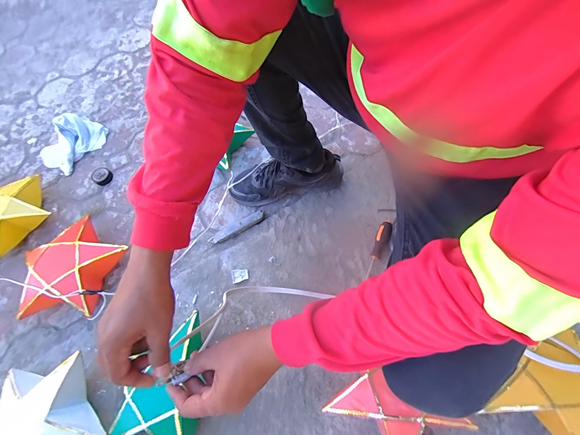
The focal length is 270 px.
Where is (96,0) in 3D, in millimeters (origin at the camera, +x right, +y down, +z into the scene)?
(-957, -1075, 1356)

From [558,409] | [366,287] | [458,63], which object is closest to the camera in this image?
[458,63]

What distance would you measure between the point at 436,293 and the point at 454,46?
0.189 meters

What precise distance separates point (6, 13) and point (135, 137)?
130.3 cm

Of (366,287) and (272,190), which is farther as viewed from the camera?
(272,190)

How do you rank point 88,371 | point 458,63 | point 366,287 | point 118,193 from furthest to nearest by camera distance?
point 118,193 > point 88,371 > point 366,287 > point 458,63

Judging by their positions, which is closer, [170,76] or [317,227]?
[170,76]

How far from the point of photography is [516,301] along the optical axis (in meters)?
0.195

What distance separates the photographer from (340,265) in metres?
0.668

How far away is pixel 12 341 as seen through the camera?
2.110ft

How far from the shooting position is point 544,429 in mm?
515

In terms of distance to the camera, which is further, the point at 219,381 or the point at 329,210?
the point at 329,210

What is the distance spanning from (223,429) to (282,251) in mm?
380

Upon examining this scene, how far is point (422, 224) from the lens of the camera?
35.6cm

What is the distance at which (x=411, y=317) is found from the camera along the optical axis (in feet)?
0.819

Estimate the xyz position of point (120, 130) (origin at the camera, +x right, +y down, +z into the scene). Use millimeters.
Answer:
(-565, -290, 914)

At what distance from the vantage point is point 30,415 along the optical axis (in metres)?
0.498

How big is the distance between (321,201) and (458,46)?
573 mm

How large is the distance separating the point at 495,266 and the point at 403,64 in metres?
0.174

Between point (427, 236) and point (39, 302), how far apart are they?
32.67 inches

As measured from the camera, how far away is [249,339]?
0.311 metres

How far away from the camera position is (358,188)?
753 millimetres

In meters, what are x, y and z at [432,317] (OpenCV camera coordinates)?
(0.125, 0.087, 0.239)
